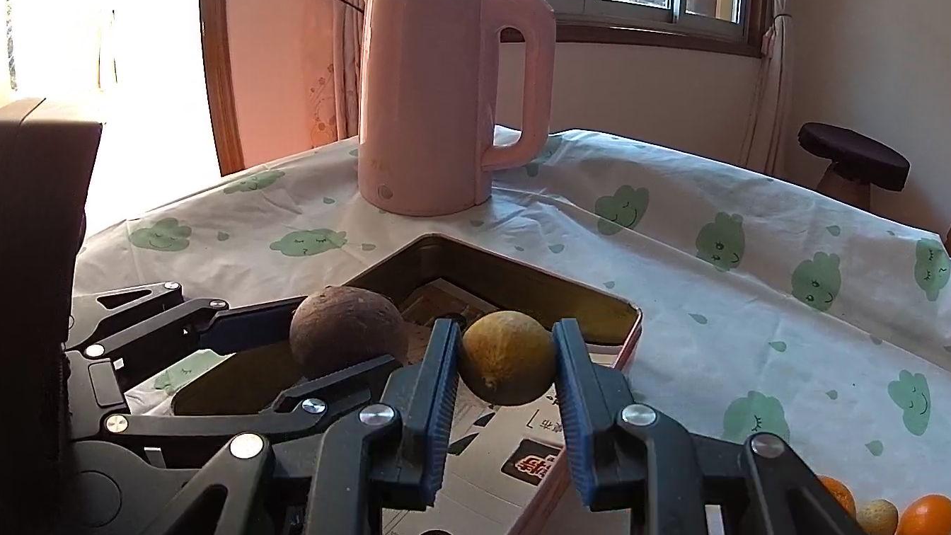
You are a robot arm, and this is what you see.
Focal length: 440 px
[request] Which is the narrower of the two in the real world, the brown fruit at [506, 359] or the pink kettle?
Options: the brown fruit | the pink kettle
[reply] the brown fruit
[request] Using the brown fruit at [506, 359] as the baseline, is the pink kettle closer to the camera or farther from it?
Options: farther | closer
[reply] farther
